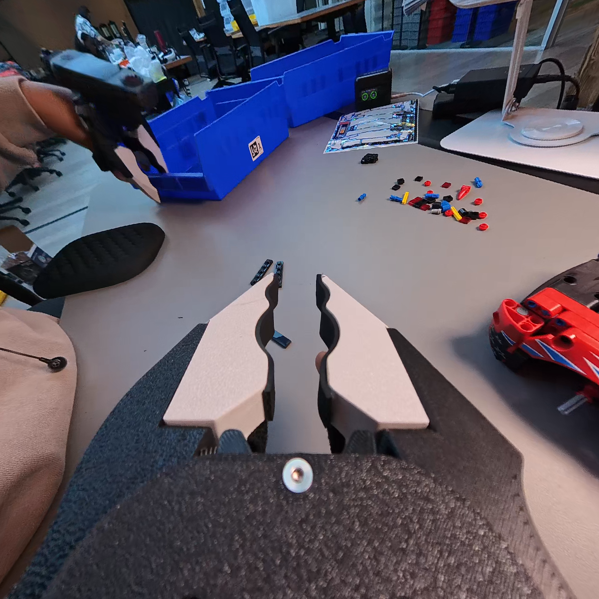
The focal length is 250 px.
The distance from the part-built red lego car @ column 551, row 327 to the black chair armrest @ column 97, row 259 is 48 cm.
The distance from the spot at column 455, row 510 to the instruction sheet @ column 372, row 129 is 57 cm.
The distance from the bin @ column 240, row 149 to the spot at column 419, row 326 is 42 cm.
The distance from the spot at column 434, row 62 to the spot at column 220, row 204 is 439 cm.
